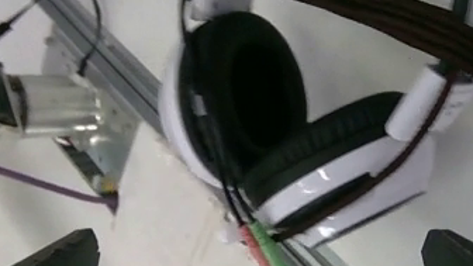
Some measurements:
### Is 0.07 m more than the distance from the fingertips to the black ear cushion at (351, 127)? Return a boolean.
false

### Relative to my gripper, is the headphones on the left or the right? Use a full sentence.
Compared with the jaws, the headphones is off to the left.

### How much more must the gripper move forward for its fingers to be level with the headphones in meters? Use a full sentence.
Moving straight along its axis, the tool tip reaches the level of the headphones after 0.134 m.

